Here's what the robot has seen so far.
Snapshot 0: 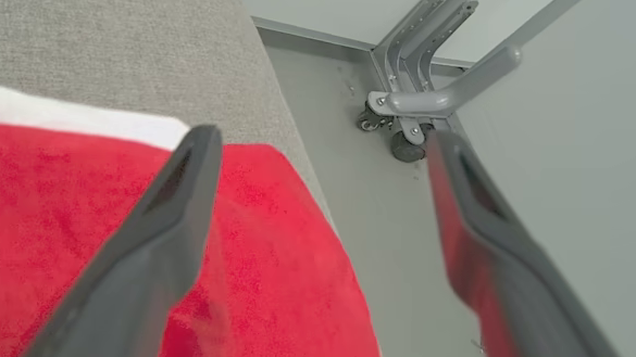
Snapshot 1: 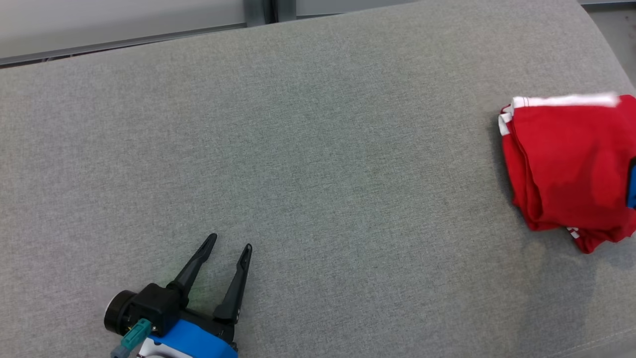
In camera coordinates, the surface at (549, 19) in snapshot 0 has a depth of 847 mm.
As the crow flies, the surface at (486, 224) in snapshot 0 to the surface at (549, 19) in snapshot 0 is 885 mm.
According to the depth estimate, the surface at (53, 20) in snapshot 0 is 251 mm from the camera.
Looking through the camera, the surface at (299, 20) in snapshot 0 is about 837 mm away.
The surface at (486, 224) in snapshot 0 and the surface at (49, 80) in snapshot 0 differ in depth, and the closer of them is the surface at (486, 224) in snapshot 0.
